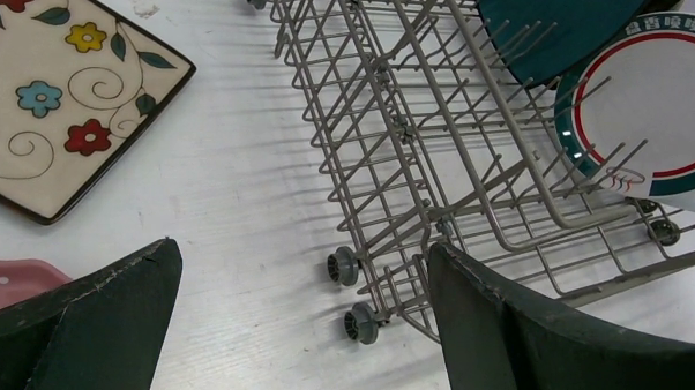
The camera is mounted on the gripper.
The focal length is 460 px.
Left or right: which lateral move takes the gripper away from the rack located at (x=443, y=150)?
[A] left
[B] right
Answer:
[A] left
Would a 20 inches advance along the gripper axis leave the fingertips short of the level of the rack located at (x=443, y=150)?
[A] No
[B] Yes
Answer:
[A] No
